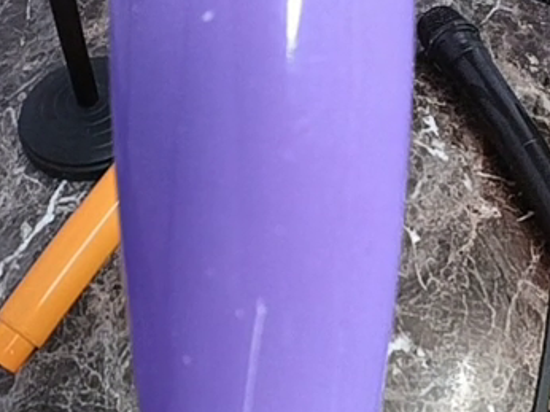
How far back from pixel 549,182 is pixel 426,72 along the optical axis?
[A] 3.8 in [B] 2.1 in [C] 6.8 in [D] 12.1 in
-> [A]
distance from camera to pixel 72,118?
[A] 7.0 in [B] 14.2 in
-> [B]
I want to know how far pixel 296,107 is from the camera.
[A] 1.1 in [B] 1.8 in [C] 5.0 in [D] 3.0 in
-> [B]
Under 4 in from the camera, pixel 250,139?
[A] Yes [B] No
-> [A]
does the camera sit more than 33 in from pixel 469,155
[A] Yes [B] No
-> [B]
What's the range from the camera to pixel 100,94?
[A] 23.2 in [B] 14.6 in
-> [B]
